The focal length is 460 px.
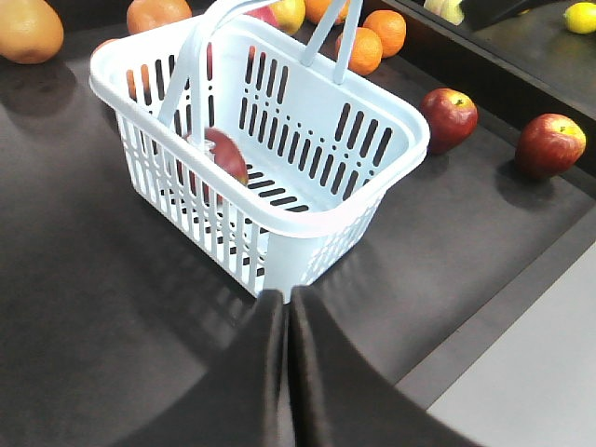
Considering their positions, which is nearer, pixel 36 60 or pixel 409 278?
pixel 409 278

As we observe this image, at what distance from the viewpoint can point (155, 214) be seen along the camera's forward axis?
483 millimetres

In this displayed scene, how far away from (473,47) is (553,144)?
23.2 centimetres

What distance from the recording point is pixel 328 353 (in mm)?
83

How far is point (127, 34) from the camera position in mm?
729

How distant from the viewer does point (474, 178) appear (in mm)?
603

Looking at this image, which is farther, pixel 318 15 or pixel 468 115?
pixel 318 15

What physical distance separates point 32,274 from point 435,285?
383 millimetres

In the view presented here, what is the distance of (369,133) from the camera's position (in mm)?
457

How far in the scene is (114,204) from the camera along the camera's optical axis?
48.6 centimetres

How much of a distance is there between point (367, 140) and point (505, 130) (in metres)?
0.339

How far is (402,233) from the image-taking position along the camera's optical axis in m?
0.516

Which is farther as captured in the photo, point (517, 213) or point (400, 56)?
point (400, 56)

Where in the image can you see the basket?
(326, 209)

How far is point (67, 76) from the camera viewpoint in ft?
2.067

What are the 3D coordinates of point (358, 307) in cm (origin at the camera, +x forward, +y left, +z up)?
(44.1, -6.7, -9.6)

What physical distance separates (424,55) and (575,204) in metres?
0.340

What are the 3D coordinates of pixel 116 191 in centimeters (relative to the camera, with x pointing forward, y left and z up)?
(50.0, 18.5, 1.7)
